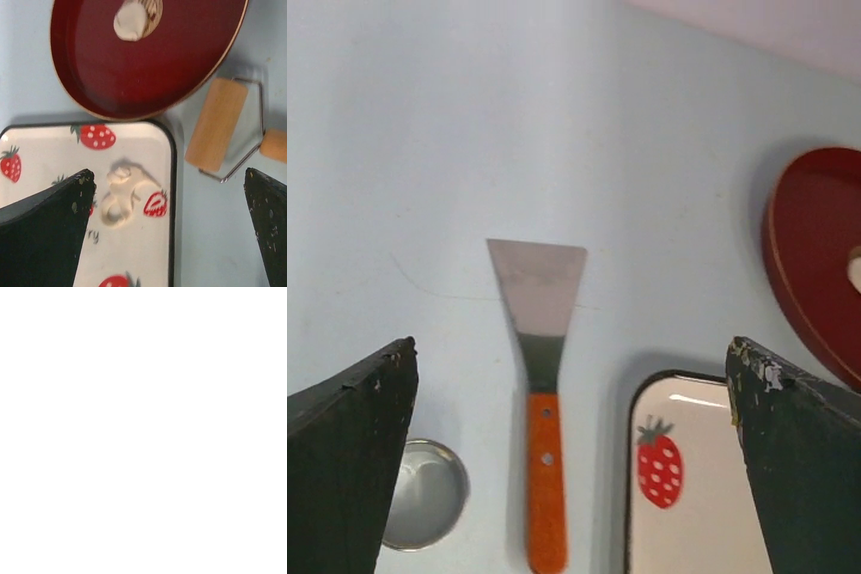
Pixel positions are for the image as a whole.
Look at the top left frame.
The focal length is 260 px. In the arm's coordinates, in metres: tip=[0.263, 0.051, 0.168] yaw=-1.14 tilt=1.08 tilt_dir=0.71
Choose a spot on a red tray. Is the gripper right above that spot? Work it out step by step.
Red tray: at (153, 66)
Going straight down, the gripper lands at: (230, 175)
Gap right in the picture ≈ -0.095 m
Gap up in the picture ≈ 0.141 m
Picture right, in the arm's axes = (cos(yaw), sin(yaw)) = (cos(-1.14), sin(-1.14)) = (0.418, -0.909)
Picture up, in the arm's axes = (-sin(yaw), cos(yaw)) = (0.909, 0.418)
Move = gap right · picture right + gap up · picture up = -0.095 · (0.418, -0.909) + 0.141 · (0.909, 0.418) = (0.088, 0.145) m
Goal = tip + move = (0.263, 0.051) + (0.088, 0.145) = (0.351, 0.196) m
Length of the move = √(0.088² + 0.145²) = 0.170 m
Lined up (within 0.02 m)? 0.170 ≥ 0.02, so no
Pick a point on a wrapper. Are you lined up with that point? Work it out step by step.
Wrapper: at (133, 13)
Going straight down, the gripper lands at: (230, 175)
Gap right in the picture ≈ -0.124 m
Gap up in the picture ≈ 0.221 m
Picture right, in the arm's axes = (cos(yaw), sin(yaw)) = (cos(-1.14), sin(-1.14)) = (0.418, -0.909)
Picture up, in the arm's axes = (-sin(yaw), cos(yaw)) = (0.909, 0.418)
Move = gap right · picture right + gap up · picture up = -0.124 · (0.418, -0.909) + 0.221 · (0.909, 0.418) = (0.149, 0.205) m
Goal = tip + move = (0.263, 0.051) + (0.149, 0.205) = (0.412, 0.256) m
Length of the move = √(0.149² + 0.205²) = 0.253 m
Lined up (within 0.02 m)? 0.253 ≥ 0.02, so no
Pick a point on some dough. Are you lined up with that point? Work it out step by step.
Dough: at (123, 191)
Going straight down, the gripper lands at: (230, 175)
Gap right in the picture ≈ -0.137 m
Gap up in the picture ≈ -0.021 m
Picture right, in the arm's axes = (cos(yaw), sin(yaw)) = (cos(-1.14), sin(-1.14)) = (0.418, -0.909)
Picture up, in the arm's axes = (-sin(yaw), cos(yaw)) = (0.909, 0.418)
Move = gap right · picture right + gap up · picture up = -0.137 · (0.418, -0.909) + (-0.021) · (0.909, 0.418) = (-0.076, 0.116) m
Goal = tip + move = (0.263, 0.051) + (-0.076, 0.116) = (0.187, 0.167) m
Length of the move = √((-0.076)² + 0.116²) = 0.139 m
Lined up (within 0.02 m)? 0.139 ≥ 0.02, so no
